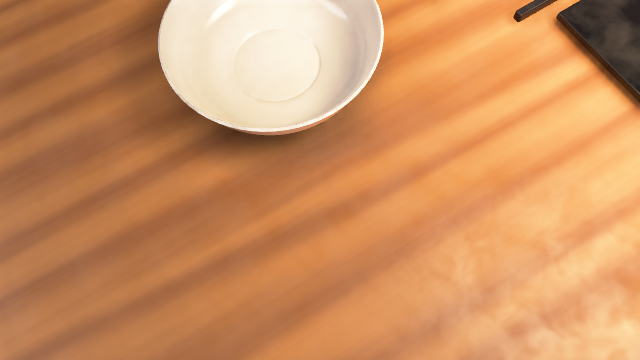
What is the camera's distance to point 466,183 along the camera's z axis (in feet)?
1.883

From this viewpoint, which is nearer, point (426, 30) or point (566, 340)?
point (566, 340)

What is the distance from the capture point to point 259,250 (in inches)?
21.74

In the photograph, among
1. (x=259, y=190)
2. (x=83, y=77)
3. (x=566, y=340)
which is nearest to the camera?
(x=566, y=340)

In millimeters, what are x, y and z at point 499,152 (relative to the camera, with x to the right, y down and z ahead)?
(187, -29, 586)

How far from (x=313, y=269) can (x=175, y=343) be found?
0.476 ft

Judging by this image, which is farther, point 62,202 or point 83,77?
point 83,77

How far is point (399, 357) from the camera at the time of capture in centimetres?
51.1

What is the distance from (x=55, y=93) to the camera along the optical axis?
0.627 m

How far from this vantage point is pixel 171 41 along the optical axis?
0.587 meters

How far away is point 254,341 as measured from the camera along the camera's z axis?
0.519m

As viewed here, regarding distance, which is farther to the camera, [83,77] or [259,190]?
[83,77]

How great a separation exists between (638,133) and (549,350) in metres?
0.253

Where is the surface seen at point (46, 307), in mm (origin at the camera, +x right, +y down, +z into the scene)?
(-261, 122, 536)

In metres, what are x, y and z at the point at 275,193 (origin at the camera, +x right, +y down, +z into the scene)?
(-0.046, 0.014, 0.575)

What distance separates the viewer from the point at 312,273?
0.542 metres

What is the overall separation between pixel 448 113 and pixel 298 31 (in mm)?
194

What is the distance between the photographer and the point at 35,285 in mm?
544

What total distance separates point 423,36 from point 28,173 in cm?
45.7

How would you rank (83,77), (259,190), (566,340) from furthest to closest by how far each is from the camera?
(83,77) > (259,190) > (566,340)

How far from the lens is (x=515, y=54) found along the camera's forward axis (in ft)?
2.074

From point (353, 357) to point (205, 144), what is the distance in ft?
0.872

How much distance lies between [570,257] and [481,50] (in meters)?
0.247
